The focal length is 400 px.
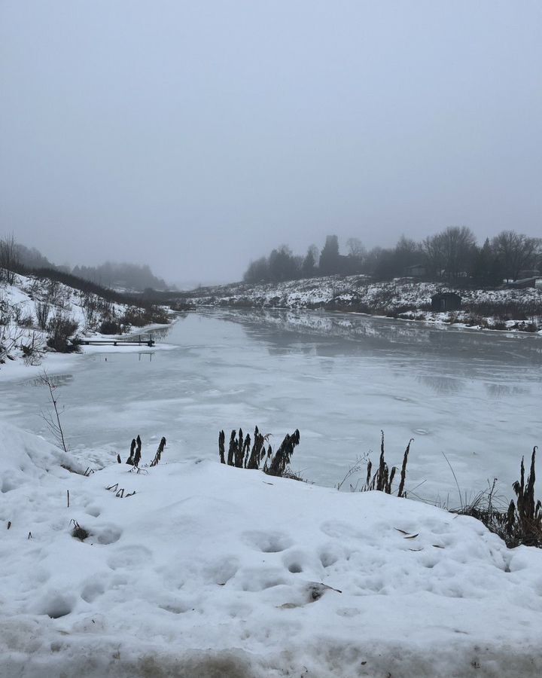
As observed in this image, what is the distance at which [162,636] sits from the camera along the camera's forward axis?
1808 millimetres

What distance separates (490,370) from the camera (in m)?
12.5

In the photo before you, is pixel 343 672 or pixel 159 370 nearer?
pixel 343 672

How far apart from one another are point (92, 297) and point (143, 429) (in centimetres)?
2467

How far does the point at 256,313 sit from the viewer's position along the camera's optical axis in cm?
5059

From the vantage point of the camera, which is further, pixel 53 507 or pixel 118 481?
pixel 118 481

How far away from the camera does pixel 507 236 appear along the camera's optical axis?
66125 millimetres

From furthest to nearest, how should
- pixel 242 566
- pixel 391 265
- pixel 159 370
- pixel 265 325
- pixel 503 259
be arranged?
pixel 391 265 → pixel 503 259 → pixel 265 325 → pixel 159 370 → pixel 242 566

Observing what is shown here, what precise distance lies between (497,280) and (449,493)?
55.7 metres

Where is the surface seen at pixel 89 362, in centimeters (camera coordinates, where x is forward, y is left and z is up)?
(1287, 579, -75)

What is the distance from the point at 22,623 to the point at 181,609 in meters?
0.71

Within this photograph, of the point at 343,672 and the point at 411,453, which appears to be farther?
the point at 411,453

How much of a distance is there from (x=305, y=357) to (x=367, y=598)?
12.4 meters

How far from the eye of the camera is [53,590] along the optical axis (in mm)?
2072

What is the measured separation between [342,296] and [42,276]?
1909 inches

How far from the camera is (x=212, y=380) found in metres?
10.2

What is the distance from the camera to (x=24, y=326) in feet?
50.9

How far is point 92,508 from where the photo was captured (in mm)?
3113

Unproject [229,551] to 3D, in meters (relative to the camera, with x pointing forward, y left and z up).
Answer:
(2.51, 0.25, -1.32)

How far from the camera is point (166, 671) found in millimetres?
1625

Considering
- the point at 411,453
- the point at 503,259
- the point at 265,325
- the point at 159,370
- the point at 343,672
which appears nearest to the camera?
the point at 343,672

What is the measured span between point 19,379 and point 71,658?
9909mm

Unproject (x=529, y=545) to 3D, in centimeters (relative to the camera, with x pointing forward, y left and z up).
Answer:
(319, -204, -162)
